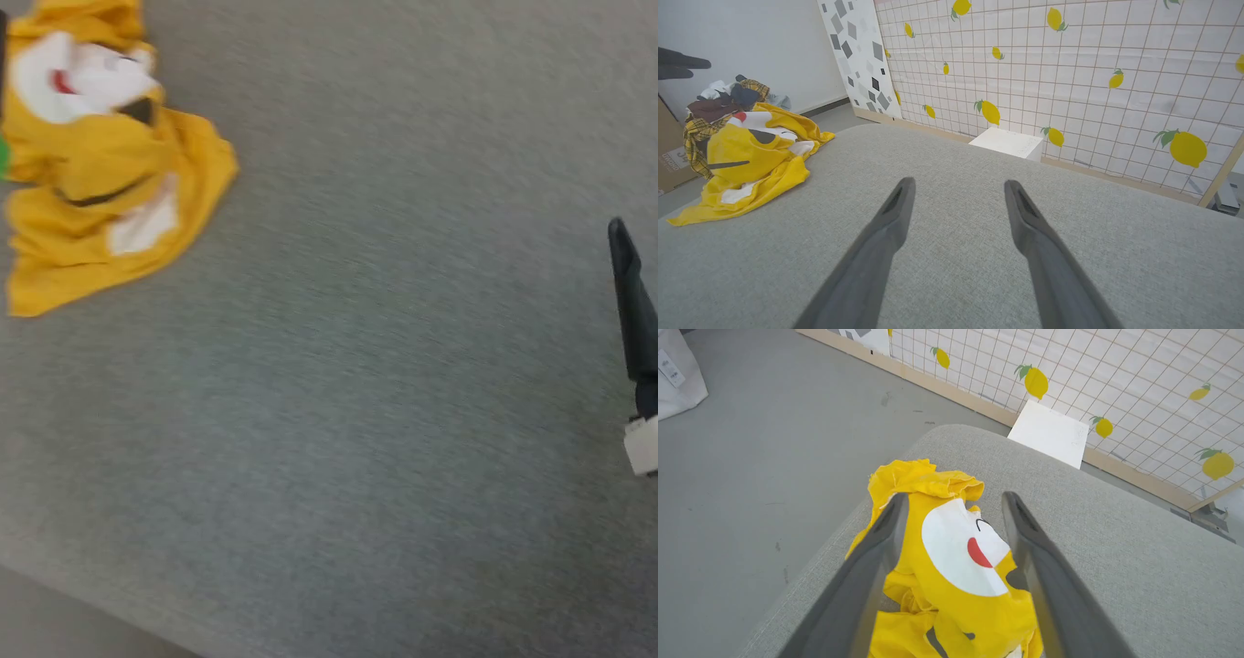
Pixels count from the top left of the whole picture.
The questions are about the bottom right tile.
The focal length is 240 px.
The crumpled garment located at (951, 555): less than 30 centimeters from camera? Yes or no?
Yes.
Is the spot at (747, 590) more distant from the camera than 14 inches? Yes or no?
Yes.
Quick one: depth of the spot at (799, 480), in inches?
27.1
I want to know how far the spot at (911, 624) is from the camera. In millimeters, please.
191
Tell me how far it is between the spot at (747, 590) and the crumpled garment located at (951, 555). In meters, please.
0.626
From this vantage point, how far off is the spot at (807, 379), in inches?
36.0
